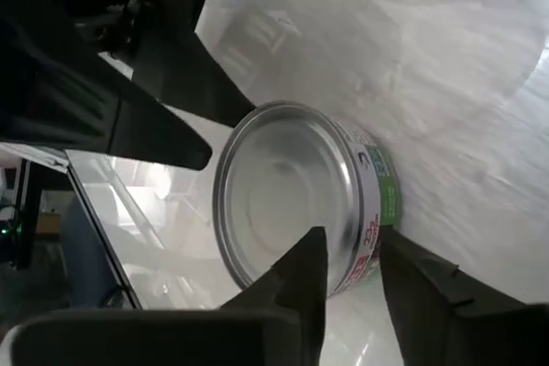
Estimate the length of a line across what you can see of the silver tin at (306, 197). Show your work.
Real span ≈ 8.4 cm
Edge pixels: (213, 190), (398, 204)
Span in pixels = √((398 − 213)² + (204 − 190)²) = 186 px
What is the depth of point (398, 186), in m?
0.134
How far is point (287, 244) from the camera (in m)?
0.132
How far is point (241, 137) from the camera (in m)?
0.142
